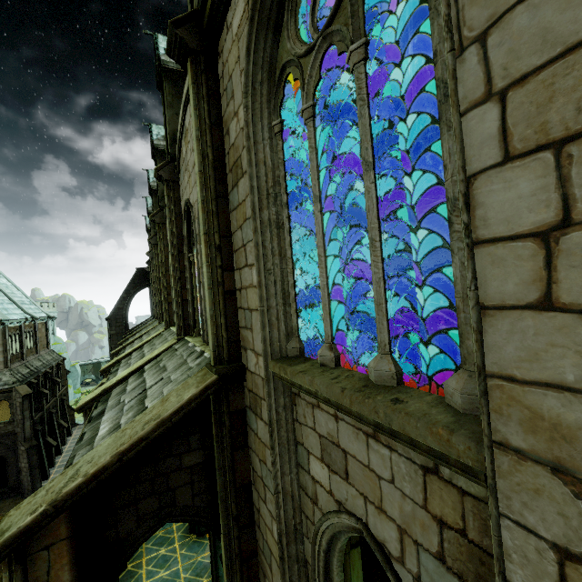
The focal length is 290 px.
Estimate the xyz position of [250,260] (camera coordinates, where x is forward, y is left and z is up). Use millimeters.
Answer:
(4668, 649, 489)

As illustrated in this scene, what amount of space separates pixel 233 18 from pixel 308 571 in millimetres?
8536

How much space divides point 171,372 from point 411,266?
18700 millimetres

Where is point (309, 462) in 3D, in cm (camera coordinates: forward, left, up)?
(404, -26, -238)

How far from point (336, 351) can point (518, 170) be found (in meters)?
2.52

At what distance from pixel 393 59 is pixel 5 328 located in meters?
33.5

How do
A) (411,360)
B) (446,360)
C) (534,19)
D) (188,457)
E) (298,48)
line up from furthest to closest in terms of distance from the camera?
(411,360) → (446,360) → (188,457) → (298,48) → (534,19)

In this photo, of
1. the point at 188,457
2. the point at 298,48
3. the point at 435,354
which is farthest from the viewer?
the point at 435,354

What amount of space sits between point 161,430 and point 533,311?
485cm

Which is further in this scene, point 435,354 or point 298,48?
point 435,354

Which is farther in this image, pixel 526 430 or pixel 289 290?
pixel 289 290

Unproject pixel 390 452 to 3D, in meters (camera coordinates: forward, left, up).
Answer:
(2.67, -0.91, -1.48)

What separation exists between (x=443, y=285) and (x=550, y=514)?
73.8 ft

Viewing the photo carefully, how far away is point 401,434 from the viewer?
7.30ft

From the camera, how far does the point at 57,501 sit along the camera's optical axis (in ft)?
12.7

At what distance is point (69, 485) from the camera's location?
403 centimetres

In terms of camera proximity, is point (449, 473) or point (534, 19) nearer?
point (534, 19)

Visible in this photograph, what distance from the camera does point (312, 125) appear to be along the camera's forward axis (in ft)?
11.7

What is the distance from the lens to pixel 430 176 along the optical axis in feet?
25.4

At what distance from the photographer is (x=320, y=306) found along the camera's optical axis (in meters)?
5.02

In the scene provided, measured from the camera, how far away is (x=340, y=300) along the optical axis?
227 inches

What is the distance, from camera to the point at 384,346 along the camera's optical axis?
273 centimetres

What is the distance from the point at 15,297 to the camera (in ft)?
104
